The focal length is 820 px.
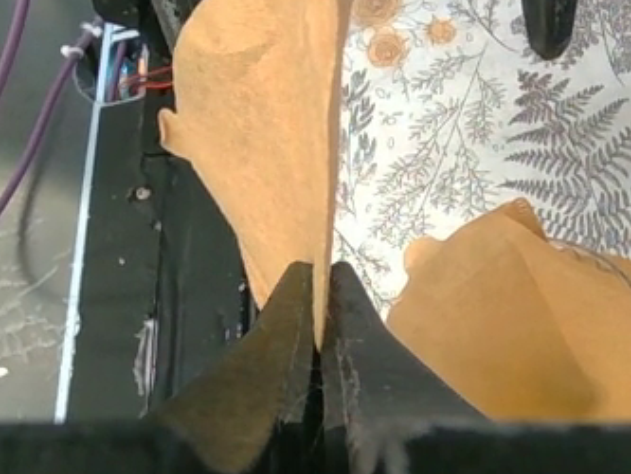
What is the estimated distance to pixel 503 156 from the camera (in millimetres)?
509

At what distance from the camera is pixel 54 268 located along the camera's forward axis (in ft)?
1.918

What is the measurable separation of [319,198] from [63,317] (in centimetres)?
47.3

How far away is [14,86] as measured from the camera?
0.661m

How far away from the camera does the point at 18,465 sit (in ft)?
0.110

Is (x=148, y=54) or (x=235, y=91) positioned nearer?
(x=235, y=91)

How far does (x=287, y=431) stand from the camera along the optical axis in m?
0.077

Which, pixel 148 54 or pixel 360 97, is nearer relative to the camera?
pixel 360 97

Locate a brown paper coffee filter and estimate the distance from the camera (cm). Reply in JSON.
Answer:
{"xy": [273, 110], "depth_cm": 13.4}

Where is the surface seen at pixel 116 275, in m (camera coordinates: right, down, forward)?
(-0.135, 0.025, 0.563)

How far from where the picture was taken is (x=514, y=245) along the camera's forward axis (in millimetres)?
316

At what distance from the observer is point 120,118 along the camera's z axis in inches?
24.17

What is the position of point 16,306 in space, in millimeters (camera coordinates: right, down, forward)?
(-210, 48, 583)

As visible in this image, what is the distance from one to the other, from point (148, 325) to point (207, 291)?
0.044 metres

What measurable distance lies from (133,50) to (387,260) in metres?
0.278

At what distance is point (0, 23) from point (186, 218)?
282 millimetres

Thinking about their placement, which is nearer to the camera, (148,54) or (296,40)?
(296,40)

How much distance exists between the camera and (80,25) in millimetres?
664
